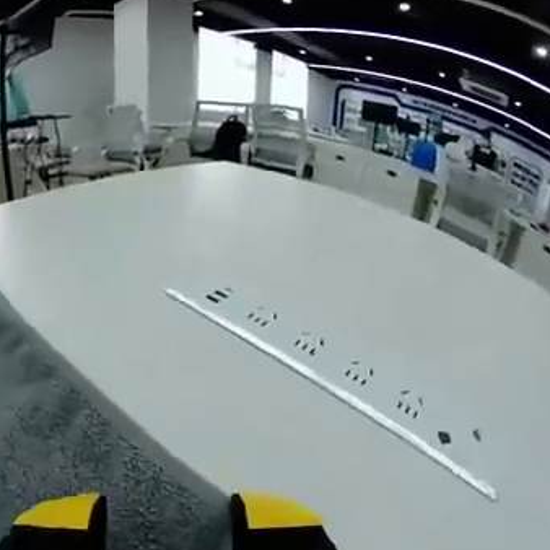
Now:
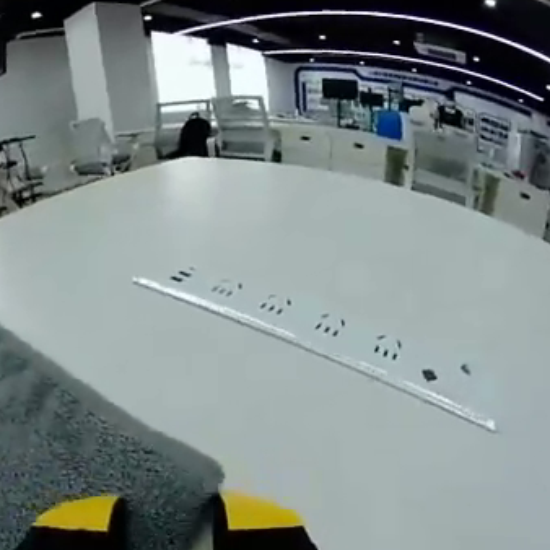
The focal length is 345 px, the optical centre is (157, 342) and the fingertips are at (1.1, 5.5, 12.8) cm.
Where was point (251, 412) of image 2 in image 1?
[274, 454]
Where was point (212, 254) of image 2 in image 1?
[239, 271]
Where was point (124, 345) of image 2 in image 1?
[153, 364]
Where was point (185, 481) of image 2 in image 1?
[210, 520]
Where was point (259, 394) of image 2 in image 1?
[284, 437]
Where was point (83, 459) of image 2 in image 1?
[110, 485]
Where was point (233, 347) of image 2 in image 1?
[259, 380]
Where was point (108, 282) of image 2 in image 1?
[134, 287]
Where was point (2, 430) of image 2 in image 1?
[24, 442]
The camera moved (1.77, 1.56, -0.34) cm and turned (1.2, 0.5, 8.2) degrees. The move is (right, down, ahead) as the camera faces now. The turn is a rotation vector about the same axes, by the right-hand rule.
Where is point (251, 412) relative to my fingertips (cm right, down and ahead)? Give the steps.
Match in image 1: (274, 454)
Lens distortion: too large to triangulate
Depth ~ 15.9 cm
Right of the camera ~ 4.5 cm
Down from the camera ~ 3.3 cm
From the fingertips = (right, down, depth) - fingertips = (4.5, 3.3, 15.9) - (1.1, 5.5, 12.8) = (3.4, -2.2, 3.1) cm
Between the fingers? no
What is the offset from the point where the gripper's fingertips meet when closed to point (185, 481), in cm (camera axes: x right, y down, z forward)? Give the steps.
Match in image 1: (210, 520)
Lens distortion: too large to triangulate
Depth ~ 13.1 cm
Right of the camera ~ 1.1 cm
Down from the camera ~ 5.6 cm
From the fingertips = (right, down, depth) - fingertips = (1.1, 5.6, 13.1) - (1.1, 5.5, 12.8) = (0.0, 0.1, 0.3) cm
Between the fingers? yes
